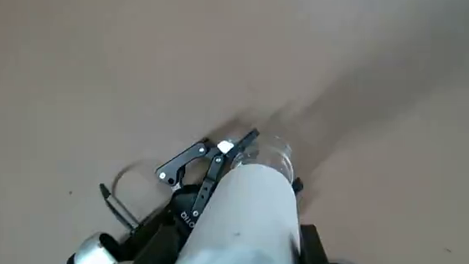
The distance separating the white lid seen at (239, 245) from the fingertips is 1.5 in.
